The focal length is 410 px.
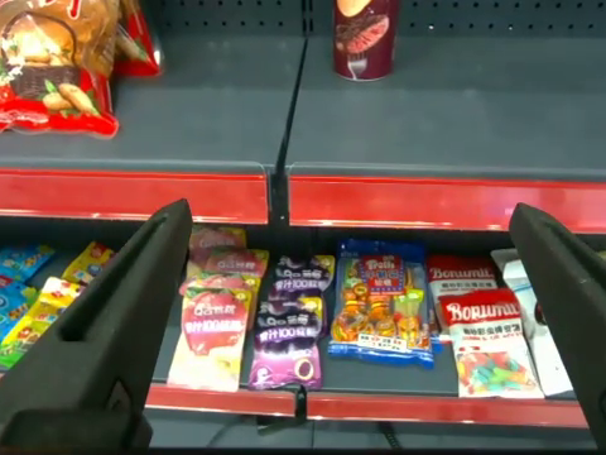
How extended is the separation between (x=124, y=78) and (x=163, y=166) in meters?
0.191

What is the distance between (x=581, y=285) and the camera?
0.092 m

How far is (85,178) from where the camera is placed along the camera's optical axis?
1.125 feet

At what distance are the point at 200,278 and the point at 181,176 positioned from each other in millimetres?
394

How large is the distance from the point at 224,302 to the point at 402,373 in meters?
0.293

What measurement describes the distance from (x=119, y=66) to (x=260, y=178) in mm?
263

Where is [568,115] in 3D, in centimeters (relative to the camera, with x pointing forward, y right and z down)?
(36.2, 24.0, -10.1)

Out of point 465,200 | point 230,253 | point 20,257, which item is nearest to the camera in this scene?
point 465,200

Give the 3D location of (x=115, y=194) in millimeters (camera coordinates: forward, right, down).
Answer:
(342, -152, -27)

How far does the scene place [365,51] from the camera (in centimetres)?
40.9

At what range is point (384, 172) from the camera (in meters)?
0.307

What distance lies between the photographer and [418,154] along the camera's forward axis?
0.320 meters

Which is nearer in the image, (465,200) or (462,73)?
(465,200)

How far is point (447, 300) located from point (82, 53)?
573 mm

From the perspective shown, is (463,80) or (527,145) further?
(463,80)

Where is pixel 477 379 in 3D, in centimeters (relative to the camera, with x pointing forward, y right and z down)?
(58.1, 25.4, 22.1)

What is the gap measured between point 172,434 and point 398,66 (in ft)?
2.794

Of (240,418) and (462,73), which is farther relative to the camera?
(240,418)

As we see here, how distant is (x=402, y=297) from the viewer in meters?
0.653

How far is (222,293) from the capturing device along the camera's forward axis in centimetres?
66.7

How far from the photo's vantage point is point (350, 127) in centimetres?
36.0

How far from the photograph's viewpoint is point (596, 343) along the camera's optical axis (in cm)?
8.6

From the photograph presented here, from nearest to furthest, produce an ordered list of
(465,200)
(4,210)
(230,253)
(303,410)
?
(465,200), (4,210), (303,410), (230,253)
